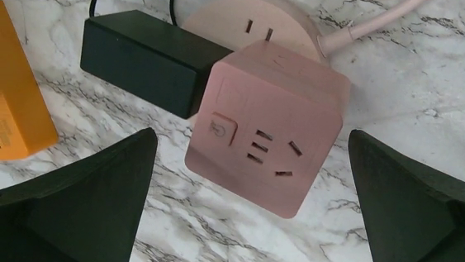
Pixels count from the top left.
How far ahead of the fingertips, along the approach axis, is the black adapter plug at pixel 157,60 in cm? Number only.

3.6

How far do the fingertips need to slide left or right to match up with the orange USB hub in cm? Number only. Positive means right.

-20.0

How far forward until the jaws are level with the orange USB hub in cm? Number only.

7.4

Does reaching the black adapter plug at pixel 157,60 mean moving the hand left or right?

left

